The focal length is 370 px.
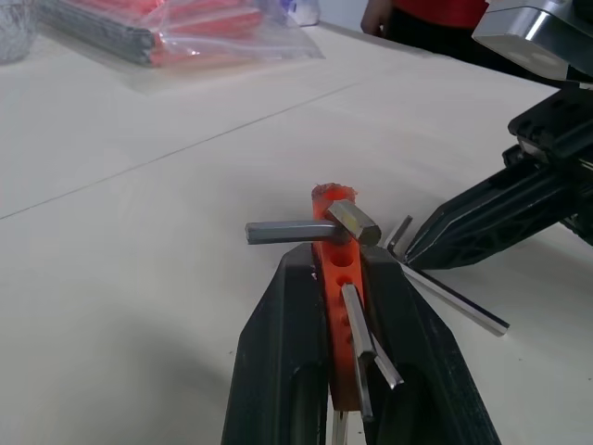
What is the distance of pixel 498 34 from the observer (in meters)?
0.116

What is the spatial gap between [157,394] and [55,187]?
0.449ft

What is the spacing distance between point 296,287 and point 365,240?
0.016 m

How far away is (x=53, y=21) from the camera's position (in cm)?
39.1

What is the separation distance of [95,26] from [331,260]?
1.325 feet

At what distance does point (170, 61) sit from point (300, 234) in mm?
350

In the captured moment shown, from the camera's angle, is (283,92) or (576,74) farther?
(283,92)

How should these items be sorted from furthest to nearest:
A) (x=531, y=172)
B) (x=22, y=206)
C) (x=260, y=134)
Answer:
(x=260, y=134), (x=22, y=206), (x=531, y=172)

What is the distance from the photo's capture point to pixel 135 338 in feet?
0.432

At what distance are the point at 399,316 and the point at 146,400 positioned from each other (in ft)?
0.298

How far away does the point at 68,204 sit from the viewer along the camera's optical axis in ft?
0.610

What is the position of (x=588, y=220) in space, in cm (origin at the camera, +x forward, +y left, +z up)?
(13.9, -11.3, 0.3)

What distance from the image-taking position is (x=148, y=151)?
0.236 meters

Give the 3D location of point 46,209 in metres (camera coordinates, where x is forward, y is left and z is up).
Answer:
(0.181, 0.124, 0.009)

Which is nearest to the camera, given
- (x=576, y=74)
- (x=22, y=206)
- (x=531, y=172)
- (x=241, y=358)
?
(x=241, y=358)

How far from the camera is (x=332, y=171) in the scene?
24.8 cm

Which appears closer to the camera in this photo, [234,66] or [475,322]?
[475,322]

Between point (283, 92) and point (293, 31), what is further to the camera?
point (293, 31)

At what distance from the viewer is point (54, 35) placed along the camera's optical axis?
1.283 feet

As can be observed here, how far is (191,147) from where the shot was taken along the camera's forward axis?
0.247m

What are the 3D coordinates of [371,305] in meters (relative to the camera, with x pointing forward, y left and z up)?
(0.070, -0.015, -0.015)

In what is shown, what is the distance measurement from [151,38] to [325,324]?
0.352 m

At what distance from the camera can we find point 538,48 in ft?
0.367
